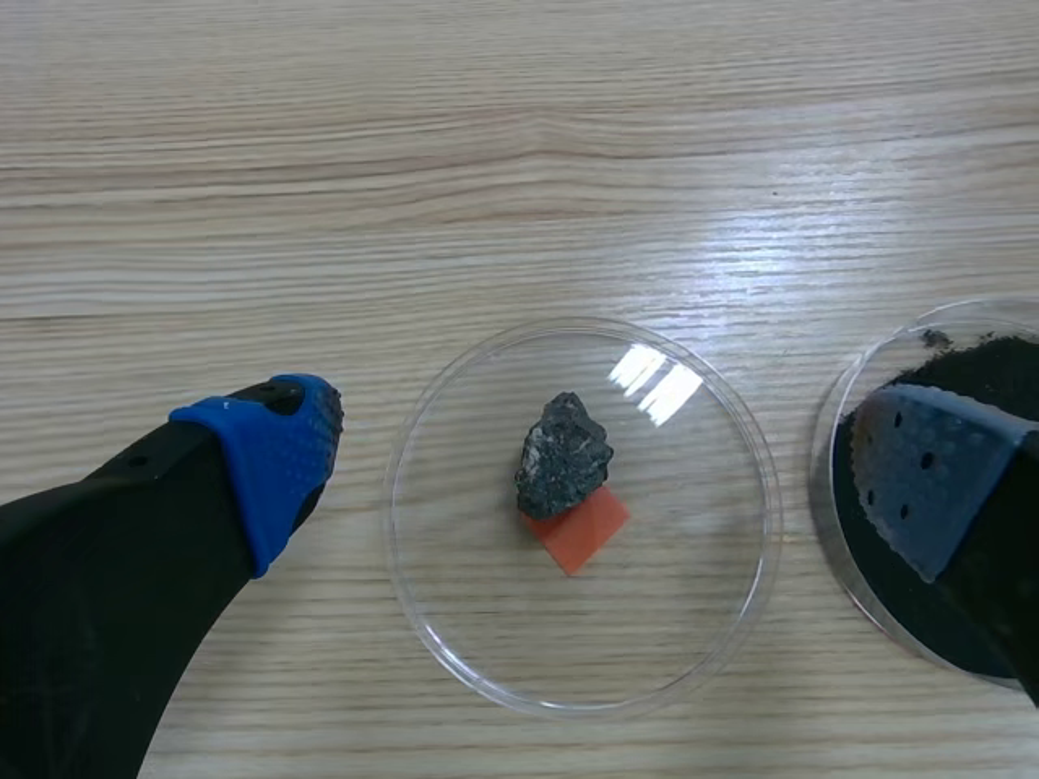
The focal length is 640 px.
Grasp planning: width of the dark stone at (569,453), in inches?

Approx. 1.0 inches.

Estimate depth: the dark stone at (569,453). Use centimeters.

Approx. 14.8 centimeters.

